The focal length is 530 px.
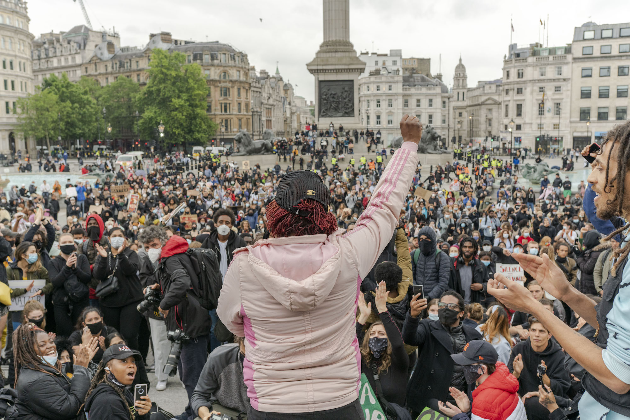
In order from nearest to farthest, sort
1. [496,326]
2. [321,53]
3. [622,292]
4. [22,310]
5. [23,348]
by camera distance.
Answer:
[622,292] < [23,348] < [496,326] < [22,310] < [321,53]

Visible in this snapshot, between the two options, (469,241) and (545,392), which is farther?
(469,241)

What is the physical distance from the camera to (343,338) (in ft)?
6.75

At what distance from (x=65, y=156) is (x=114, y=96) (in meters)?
24.4

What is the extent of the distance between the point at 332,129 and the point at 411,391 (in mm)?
32067

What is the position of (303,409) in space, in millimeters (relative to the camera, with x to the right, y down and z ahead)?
(-43, 739, 1944)

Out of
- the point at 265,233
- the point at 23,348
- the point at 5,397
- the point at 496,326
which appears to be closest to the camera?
the point at 265,233

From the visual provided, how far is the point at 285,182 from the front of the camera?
212 cm

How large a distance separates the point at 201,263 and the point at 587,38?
79581 millimetres

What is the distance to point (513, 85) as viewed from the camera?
7712 centimetres

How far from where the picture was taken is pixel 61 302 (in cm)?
702

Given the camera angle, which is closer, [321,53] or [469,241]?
[469,241]

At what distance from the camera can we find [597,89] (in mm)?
70562

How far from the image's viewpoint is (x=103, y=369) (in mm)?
4160

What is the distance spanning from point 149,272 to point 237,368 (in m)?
3.19

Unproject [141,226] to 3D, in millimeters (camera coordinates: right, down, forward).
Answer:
(-4666, 437, 14180)

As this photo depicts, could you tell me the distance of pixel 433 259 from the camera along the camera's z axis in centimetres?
776

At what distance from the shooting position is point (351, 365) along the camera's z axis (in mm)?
2053

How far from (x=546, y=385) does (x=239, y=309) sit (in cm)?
276

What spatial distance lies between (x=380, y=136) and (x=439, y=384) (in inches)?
1424

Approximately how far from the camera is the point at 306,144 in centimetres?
3609

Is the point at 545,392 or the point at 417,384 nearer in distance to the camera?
the point at 545,392

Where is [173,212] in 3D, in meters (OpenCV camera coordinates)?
(-2.98, 0.05, 11.06)
